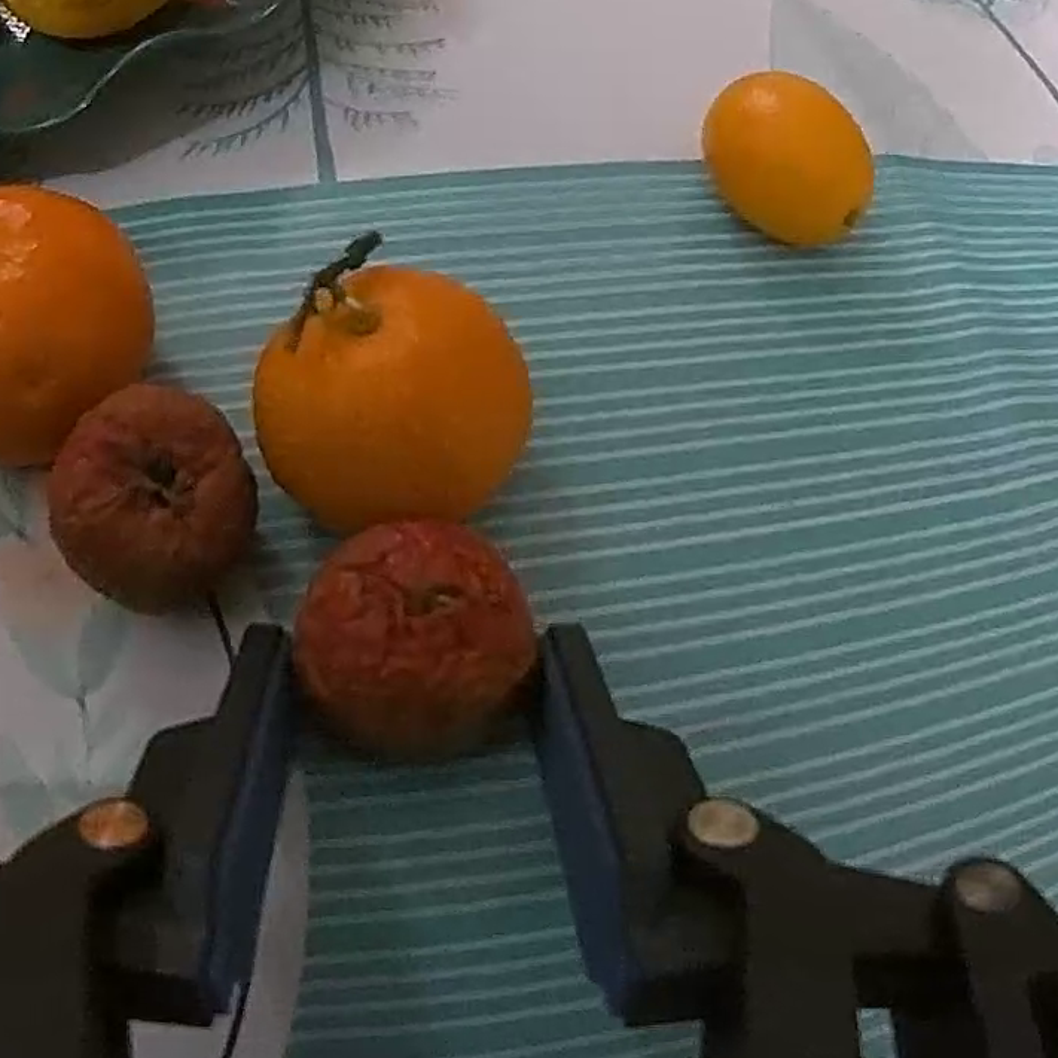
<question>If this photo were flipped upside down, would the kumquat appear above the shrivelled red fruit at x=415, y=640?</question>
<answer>No.</answer>
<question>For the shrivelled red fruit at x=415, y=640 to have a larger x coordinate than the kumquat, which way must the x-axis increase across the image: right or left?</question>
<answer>Left.</answer>
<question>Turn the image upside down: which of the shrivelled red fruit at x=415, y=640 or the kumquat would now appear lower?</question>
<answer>The kumquat.</answer>
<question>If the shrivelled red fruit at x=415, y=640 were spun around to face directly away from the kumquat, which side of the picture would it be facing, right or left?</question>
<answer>Left.</answer>
